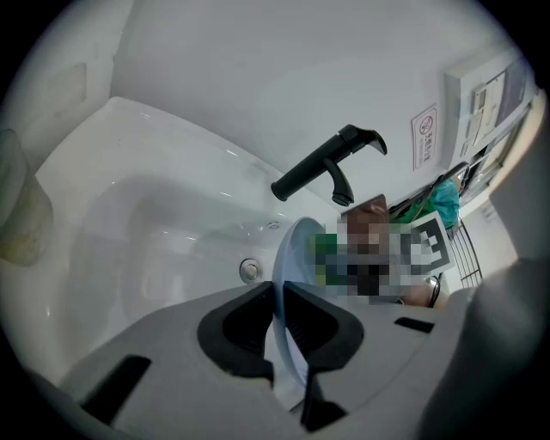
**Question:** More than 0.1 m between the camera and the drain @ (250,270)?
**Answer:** Yes

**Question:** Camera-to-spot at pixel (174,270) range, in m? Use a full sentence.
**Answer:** The estimated depth of the spot at pixel (174,270) from the camera is 0.180 m.

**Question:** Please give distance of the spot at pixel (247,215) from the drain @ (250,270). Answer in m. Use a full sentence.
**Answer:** A string stretched from the spot at pixel (247,215) to the drain @ (250,270) would measure 0.136 m.

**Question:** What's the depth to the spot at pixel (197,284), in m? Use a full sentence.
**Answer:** The depth of the spot at pixel (197,284) is 0.199 m.

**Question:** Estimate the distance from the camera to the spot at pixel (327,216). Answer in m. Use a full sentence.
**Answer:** The z-distance from the camera to the spot at pixel (327,216) is 0.414 m.

